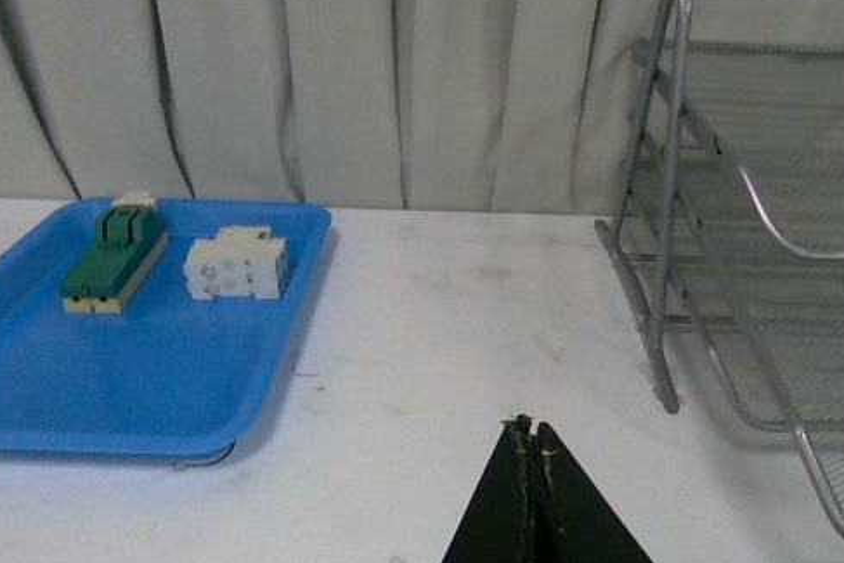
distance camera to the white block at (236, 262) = 23.0 in.
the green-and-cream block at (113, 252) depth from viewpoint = 23.7 in.
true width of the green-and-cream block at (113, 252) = 2.2 in.
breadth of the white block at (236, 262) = 3.3 in.
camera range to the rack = 16.9 in.
